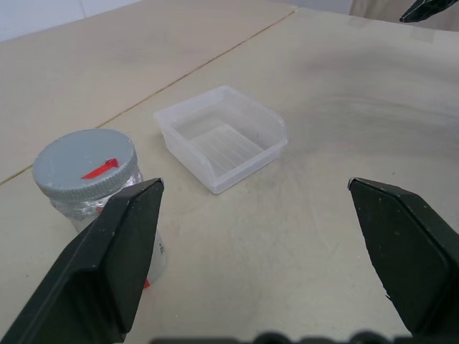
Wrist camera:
The estimated width of the lid at [87, 163] is 4.7 cm.
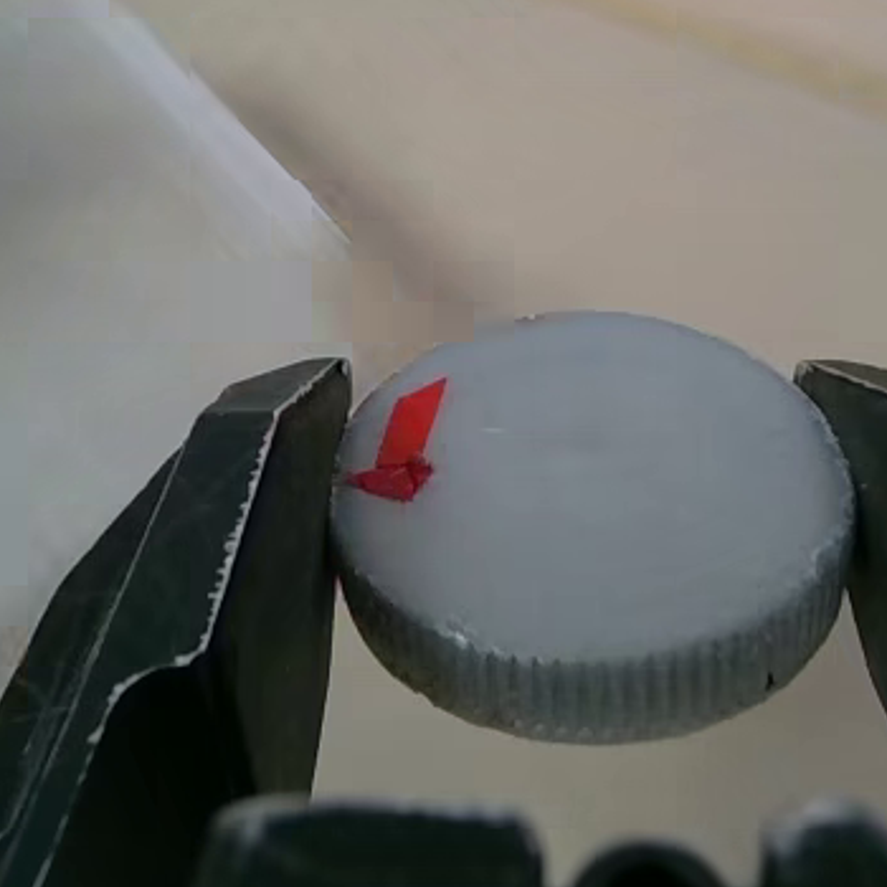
The estimated width of the grey lid at [594, 518] is 4.3 cm.
